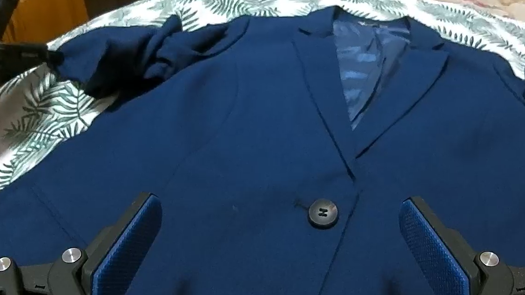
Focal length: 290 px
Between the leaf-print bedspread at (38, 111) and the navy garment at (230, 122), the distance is 11.0 in.
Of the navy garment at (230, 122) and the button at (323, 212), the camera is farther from the navy garment.
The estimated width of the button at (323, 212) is 0.7 in.
